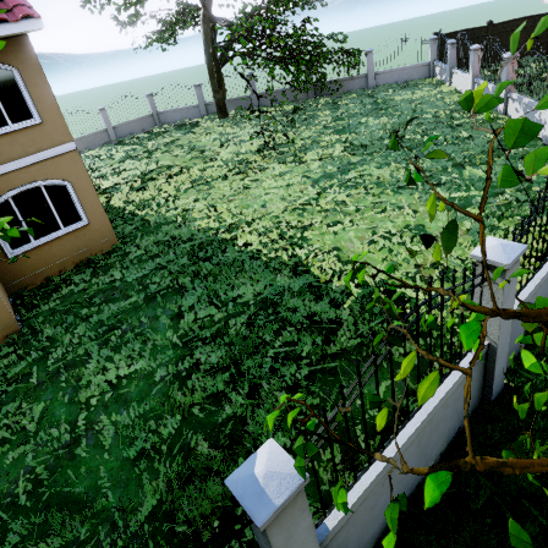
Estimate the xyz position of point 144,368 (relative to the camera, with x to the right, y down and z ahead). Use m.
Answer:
(-2.47, 1.76, 7.63)

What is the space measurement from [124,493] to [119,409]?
4.66 ft

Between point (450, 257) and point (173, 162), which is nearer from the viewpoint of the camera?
point (450, 257)

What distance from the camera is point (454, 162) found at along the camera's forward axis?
12565mm

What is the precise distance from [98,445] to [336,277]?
5.66m

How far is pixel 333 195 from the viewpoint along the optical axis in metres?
12.2

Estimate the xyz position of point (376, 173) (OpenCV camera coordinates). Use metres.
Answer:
(3.42, -3.44, 12.95)

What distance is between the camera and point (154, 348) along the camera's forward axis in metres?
8.05

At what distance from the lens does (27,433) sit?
272 inches

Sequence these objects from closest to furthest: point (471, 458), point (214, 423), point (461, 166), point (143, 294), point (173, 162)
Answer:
1. point (471, 458)
2. point (214, 423)
3. point (143, 294)
4. point (461, 166)
5. point (173, 162)

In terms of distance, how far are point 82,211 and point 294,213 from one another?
6.21 metres

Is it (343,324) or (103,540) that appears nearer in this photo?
(103,540)

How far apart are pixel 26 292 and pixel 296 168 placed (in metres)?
9.92

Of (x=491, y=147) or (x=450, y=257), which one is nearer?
(x=491, y=147)

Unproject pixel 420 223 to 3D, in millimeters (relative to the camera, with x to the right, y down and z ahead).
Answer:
(3772, -1362, 10153)

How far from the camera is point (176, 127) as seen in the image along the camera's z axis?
26.3m

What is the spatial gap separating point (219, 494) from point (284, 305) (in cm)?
380

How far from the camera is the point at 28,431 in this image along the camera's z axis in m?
6.95

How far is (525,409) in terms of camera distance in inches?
119

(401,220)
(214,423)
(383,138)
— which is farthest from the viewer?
(383,138)

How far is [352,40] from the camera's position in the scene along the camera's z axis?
181 ft

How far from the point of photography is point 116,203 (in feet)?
49.7

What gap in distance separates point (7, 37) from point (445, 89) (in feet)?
63.7
